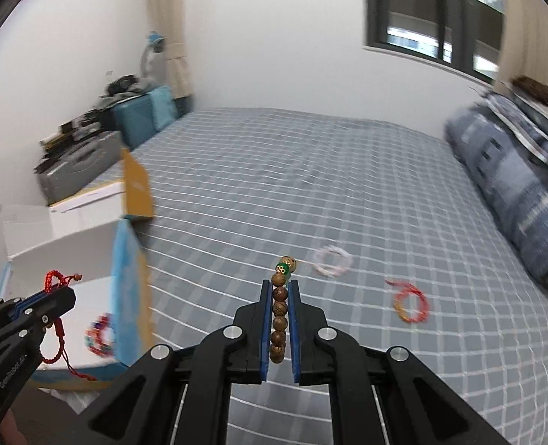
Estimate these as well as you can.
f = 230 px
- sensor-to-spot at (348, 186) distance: 64 cm
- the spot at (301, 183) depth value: 64 cm
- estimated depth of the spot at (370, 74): 85 cm
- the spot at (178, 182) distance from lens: 67 cm
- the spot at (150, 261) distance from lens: 40 cm
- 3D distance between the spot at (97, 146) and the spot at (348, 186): 104 cm
